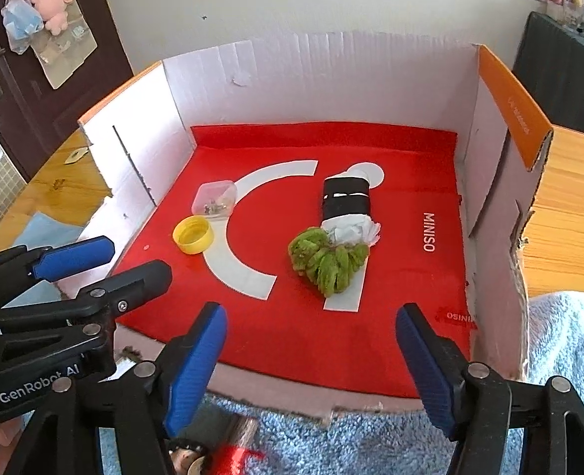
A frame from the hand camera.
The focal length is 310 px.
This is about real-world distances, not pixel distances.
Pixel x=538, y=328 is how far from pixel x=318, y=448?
0.138 m
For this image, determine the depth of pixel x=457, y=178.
0.217 m
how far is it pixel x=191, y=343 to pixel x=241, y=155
0.227 m
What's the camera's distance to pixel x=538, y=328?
0.128 m
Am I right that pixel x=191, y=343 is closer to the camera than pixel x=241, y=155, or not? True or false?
true
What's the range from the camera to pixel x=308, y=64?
0.216 m
